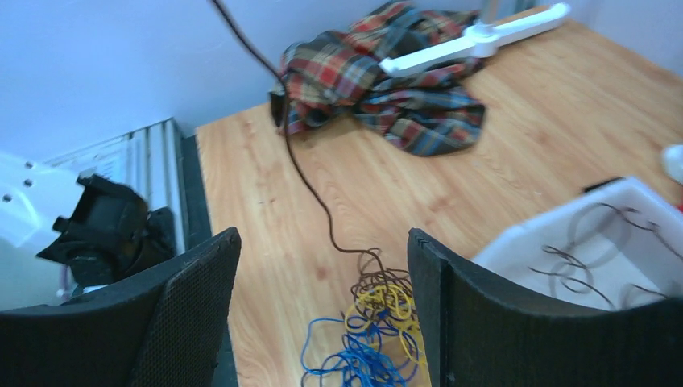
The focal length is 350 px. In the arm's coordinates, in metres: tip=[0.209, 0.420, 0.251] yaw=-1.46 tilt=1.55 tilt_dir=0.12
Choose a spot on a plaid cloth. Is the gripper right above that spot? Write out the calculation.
Plaid cloth: pixel (418, 108)
Spot straight below the gripper: (363, 366)
Error right in the image ~ 0.091 m
Error up in the image ~ 0.315 m
Image right, in the arm's axes = (cos(yaw), sin(yaw)) = (cos(-1.46), sin(-1.46)) = (0.111, -0.994)
Image up, in the arm's axes = (-sin(yaw), cos(yaw)) = (0.994, 0.111)
Move = error right * image right + error up * image up = 0.091 * (0.111, -0.994) + 0.315 * (0.994, 0.111) = (0.323, -0.055) m
New position = tip + move = (0.209, 0.420) + (0.323, -0.055) = (0.532, 0.365) m
Distance to move = sqrt(0.323**2 + (-0.055)**2) = 0.328 m
Lined up (within 0.02 m)? 0.328 >= 0.02, so no
